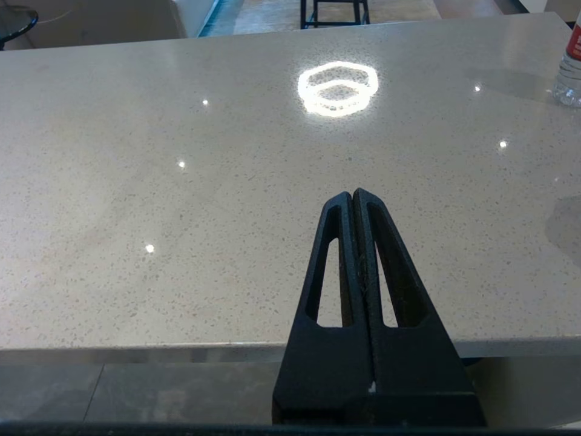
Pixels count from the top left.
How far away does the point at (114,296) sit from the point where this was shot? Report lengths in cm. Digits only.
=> 36.3
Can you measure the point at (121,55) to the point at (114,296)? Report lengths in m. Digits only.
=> 0.514
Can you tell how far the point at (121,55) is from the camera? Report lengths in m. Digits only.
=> 0.703
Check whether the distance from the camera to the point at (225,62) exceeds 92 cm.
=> no
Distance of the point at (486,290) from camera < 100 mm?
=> no
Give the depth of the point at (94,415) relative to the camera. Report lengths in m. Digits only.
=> 1.109
